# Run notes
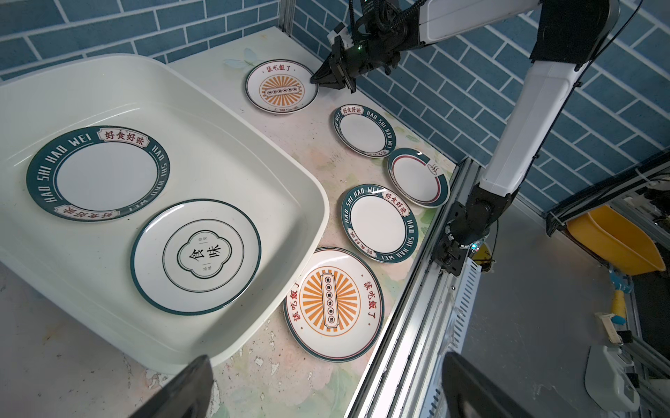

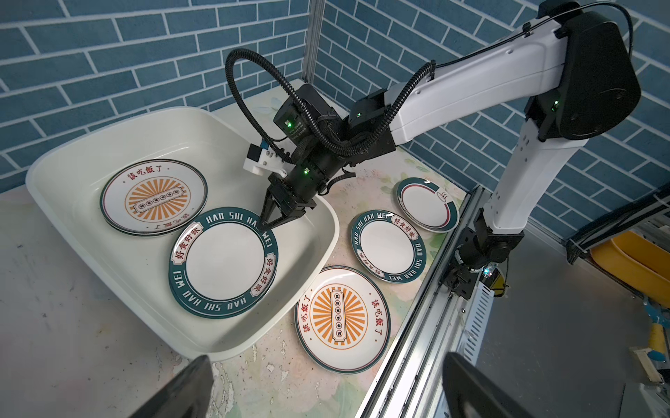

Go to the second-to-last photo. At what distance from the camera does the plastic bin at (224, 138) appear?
0.466 m

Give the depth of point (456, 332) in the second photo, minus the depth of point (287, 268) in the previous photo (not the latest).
0.097 m

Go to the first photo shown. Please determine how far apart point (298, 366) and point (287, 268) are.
0.140 m

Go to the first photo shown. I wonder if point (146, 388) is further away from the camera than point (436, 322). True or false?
False

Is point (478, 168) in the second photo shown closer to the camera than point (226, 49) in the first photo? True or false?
False

